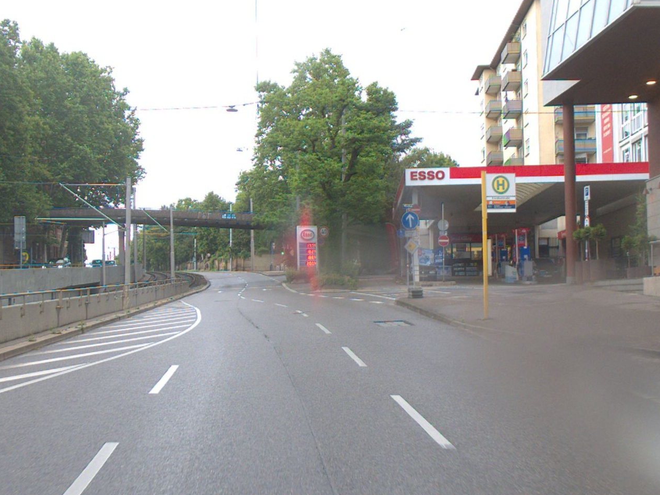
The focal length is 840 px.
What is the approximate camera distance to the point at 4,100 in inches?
2402

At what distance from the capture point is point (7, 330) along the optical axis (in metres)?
15.9

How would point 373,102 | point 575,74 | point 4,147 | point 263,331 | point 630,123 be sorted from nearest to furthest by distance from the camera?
point 263,331 → point 575,74 → point 373,102 → point 630,123 → point 4,147

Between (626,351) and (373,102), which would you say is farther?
(373,102)

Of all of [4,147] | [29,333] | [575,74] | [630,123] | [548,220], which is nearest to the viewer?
[29,333]

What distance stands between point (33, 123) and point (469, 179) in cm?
4388

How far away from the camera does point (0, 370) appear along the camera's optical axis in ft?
40.7

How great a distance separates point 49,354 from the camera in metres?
14.8

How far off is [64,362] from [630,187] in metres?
47.1

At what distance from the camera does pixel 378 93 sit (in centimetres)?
4754

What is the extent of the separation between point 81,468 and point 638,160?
46365 millimetres

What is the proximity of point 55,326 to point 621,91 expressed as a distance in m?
21.8

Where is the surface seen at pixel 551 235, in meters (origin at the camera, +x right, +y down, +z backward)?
(19.83, -1.04, -76.56)

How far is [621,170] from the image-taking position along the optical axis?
48.1 m

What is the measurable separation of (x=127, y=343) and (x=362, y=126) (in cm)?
3091

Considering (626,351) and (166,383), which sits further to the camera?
(626,351)

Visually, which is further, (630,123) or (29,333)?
(630,123)

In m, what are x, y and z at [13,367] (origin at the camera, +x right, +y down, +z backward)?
(-4.94, 1.77, -12.86)

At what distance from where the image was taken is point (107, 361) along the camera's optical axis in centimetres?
1365

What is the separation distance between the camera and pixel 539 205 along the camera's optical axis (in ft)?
208

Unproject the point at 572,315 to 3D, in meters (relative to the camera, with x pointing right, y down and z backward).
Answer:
(5.45, 1.46, -19.18)

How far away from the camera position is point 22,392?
33.2ft

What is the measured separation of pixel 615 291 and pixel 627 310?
6.29 meters
